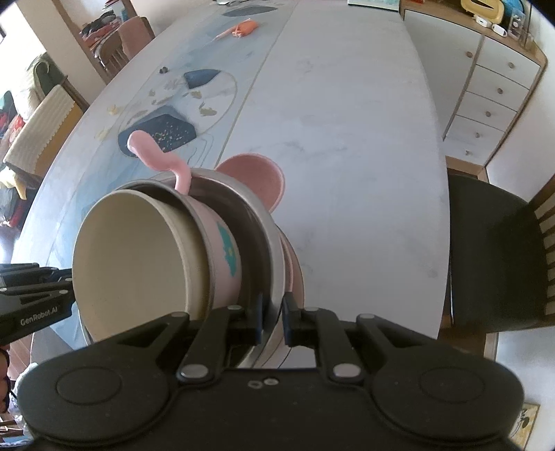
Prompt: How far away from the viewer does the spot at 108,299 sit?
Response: Roughly 6 inches.

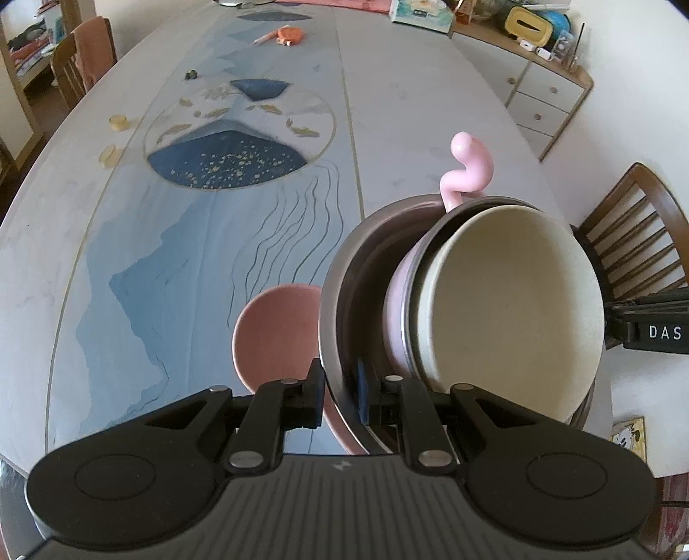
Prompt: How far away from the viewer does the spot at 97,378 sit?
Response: Roughly 8 inches.

